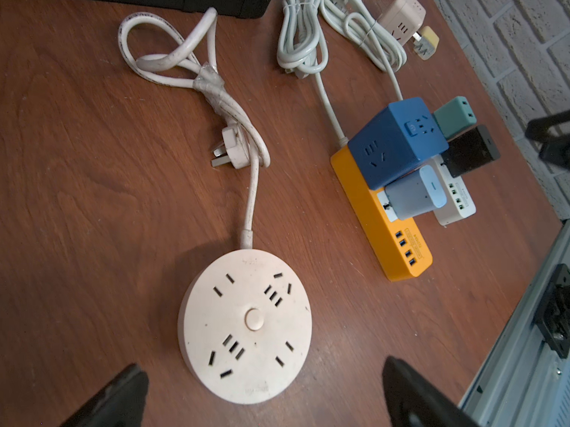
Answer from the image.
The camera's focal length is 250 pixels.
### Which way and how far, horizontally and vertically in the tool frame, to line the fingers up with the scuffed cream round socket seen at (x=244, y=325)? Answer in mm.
left by 17, then down by 52

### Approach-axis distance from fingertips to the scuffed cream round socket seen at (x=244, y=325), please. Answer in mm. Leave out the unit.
67

